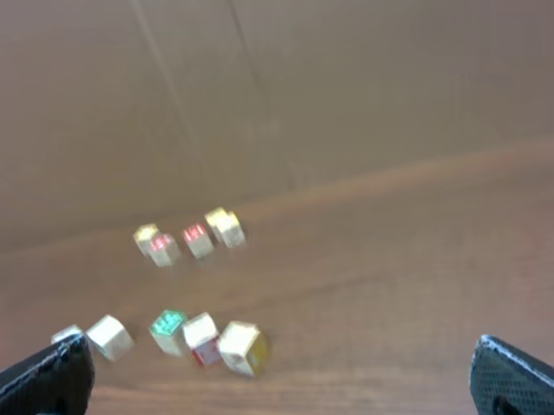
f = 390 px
The small wooden block at (201, 333): how wide?
=> 3.0 cm.
What is the longest dimension of the small wooden block at (201, 333)?
=> 4.7 cm.
At what distance from the camera does the small wooden block at (201, 333) appear?
=> 37.7 cm.
